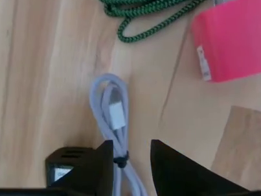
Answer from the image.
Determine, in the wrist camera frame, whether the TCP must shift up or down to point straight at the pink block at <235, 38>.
Go up to aim at the pink block at <235, 38>.
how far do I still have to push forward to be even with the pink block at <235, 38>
14 mm forward.
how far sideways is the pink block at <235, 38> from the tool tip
About 50 mm to the right.
